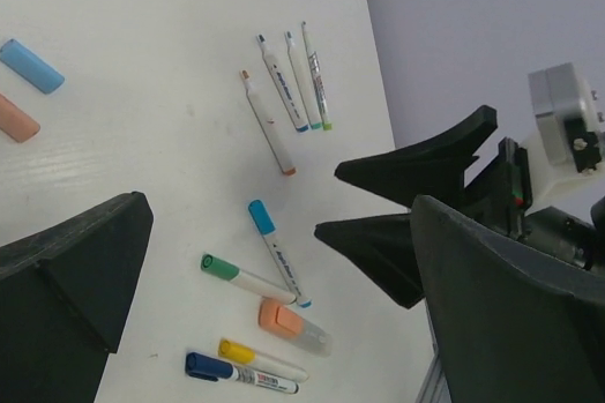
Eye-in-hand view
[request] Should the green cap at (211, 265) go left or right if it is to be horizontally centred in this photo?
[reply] right
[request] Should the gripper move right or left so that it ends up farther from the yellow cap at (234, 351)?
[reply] right
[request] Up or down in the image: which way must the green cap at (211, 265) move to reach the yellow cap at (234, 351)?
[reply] down
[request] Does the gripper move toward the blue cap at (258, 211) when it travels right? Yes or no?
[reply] no
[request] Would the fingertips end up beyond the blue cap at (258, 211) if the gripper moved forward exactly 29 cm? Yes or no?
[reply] yes
